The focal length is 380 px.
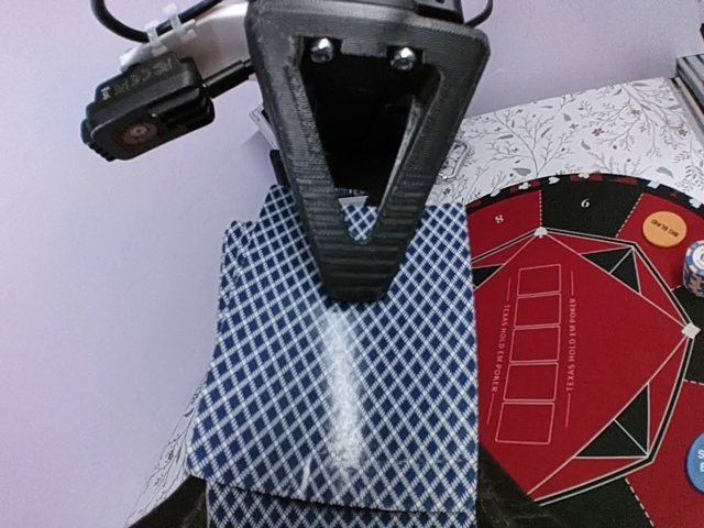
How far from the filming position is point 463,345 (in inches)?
3.19

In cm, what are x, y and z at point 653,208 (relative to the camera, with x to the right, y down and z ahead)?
(32.4, -5.4, 30.6)

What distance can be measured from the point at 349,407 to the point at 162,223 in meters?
0.553

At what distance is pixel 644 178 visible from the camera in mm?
339

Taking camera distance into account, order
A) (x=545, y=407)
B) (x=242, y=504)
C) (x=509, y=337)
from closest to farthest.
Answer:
(x=242, y=504), (x=545, y=407), (x=509, y=337)

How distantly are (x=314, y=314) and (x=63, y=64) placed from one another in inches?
24.31

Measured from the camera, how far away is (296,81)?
0.083m

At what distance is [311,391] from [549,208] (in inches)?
16.42

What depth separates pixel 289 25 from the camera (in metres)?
0.078

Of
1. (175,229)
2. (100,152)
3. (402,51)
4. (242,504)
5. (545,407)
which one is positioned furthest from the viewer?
(175,229)

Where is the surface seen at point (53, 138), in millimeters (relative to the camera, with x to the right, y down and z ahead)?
(-425, -174, 404)

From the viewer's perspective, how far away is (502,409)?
11.12 inches

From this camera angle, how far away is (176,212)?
1.826 ft

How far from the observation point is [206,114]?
147 millimetres

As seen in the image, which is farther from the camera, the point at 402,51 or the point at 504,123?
the point at 504,123

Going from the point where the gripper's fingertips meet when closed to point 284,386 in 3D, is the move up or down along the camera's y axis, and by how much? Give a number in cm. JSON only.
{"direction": "up", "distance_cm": 2.5}

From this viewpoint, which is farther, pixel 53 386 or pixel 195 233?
pixel 195 233

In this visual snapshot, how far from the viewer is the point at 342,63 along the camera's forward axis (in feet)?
0.291

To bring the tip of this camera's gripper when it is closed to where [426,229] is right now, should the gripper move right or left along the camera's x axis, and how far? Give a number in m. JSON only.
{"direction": "right", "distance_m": 0.020}

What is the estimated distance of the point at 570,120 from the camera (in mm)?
488

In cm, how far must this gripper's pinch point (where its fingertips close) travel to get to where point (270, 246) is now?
5.9

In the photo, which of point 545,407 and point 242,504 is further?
point 545,407

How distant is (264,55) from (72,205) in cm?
51.1

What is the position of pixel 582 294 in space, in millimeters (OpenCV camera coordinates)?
(220, 33, 306)

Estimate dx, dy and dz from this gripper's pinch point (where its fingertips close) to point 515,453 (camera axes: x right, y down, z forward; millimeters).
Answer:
(131, 102, 155)

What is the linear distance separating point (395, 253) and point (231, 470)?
62mm

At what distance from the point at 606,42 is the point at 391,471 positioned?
0.734 metres
